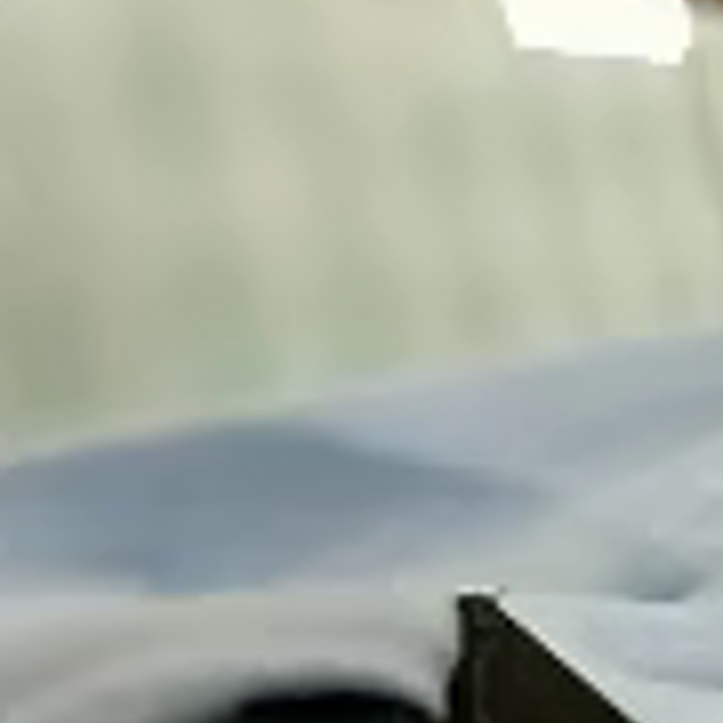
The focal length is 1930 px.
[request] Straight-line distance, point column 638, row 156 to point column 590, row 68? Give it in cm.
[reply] ~4.4 cm
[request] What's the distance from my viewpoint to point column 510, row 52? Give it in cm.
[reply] Around 79.1 cm.
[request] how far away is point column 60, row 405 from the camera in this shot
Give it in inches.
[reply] About 21.6 in from the camera.
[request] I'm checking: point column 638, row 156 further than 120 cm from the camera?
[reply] Nope
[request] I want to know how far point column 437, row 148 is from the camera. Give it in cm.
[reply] It's 72.4 cm away.
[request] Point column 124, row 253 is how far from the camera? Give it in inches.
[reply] Roughly 22.8 in.
